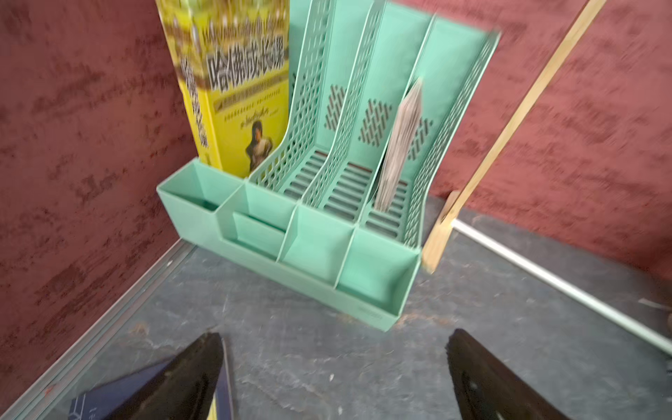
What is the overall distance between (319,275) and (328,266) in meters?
0.02

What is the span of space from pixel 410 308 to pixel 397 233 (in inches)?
4.70

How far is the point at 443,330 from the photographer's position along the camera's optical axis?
12.55 inches

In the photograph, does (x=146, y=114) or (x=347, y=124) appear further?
(x=347, y=124)

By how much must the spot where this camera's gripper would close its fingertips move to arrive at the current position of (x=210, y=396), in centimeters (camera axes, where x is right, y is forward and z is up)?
(-4.6, -0.7, -1.5)

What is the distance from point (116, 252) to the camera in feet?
0.99

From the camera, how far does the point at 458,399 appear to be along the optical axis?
0.09 m

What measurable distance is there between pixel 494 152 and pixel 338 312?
0.30 meters

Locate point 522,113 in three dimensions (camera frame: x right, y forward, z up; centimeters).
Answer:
(23.4, 29.1, 10.9)

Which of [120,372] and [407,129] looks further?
[407,129]

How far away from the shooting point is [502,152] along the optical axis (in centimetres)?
43.9

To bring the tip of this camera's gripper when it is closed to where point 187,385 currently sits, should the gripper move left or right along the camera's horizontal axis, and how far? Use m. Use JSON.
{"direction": "left", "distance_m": 0.047}

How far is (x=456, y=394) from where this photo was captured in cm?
9.2

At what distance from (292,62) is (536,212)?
553 mm

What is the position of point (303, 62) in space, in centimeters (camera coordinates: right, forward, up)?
(-4.6, 35.8, 20.8)

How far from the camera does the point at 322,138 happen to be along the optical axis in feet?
1.74

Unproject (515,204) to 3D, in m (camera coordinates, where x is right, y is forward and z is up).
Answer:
(0.379, 0.490, 0.006)

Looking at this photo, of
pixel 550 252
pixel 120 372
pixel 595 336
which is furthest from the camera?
pixel 550 252

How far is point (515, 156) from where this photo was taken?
43.5cm

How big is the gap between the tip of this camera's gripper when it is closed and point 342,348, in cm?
22.0

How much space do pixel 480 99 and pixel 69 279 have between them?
0.61m

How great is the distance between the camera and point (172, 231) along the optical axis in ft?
1.24

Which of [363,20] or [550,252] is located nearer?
[363,20]

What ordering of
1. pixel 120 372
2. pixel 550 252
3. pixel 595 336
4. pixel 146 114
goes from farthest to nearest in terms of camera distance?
pixel 550 252 > pixel 595 336 > pixel 146 114 > pixel 120 372

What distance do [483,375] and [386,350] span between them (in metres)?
0.25

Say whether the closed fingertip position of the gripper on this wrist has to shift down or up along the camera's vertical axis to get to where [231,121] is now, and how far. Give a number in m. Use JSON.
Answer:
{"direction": "up", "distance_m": 0.158}

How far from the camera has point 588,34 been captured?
0.31 metres
